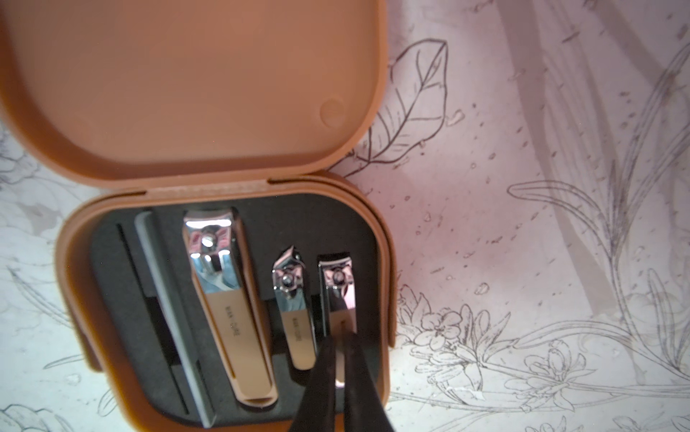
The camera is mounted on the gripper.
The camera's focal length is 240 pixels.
Prompt: Compared with the case lid at x=149, y=93, is the small clipper at x=288, y=267 on the right or the left in the picture?
Response: right

Prompt: If someone slid the case lid at x=149, y=93 over to the small clipper at x=288, y=267, would it travel up or down in the frame?
Response: down

